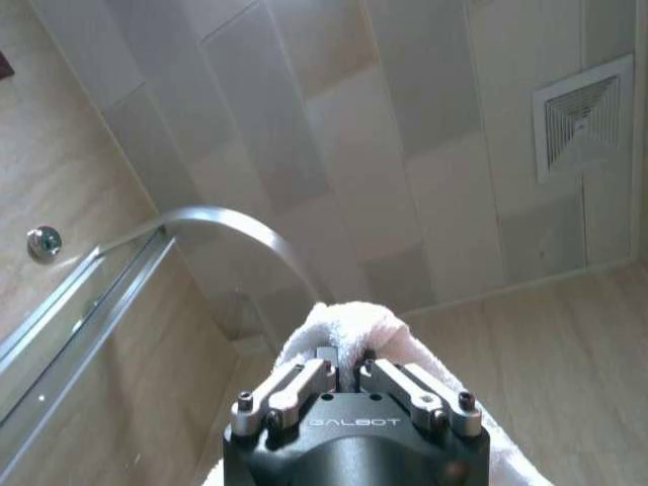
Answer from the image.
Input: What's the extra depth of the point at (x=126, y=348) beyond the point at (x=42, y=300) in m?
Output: 0.21 metres
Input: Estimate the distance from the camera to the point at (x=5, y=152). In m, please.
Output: 1.17 metres
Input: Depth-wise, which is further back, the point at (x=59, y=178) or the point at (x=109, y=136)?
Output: the point at (x=109, y=136)
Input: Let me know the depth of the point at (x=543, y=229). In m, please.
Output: 1.35 metres
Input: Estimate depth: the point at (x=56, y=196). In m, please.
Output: 1.28 metres
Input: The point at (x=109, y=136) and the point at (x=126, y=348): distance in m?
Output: 0.75 metres
